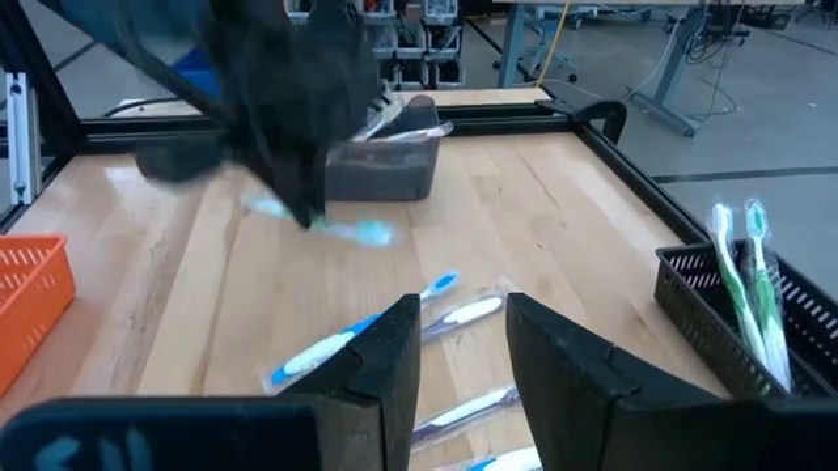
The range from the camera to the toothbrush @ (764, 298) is 350 millimetres.
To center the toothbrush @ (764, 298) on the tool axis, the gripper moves 276 millimetres to the right and 115 millimetres down.
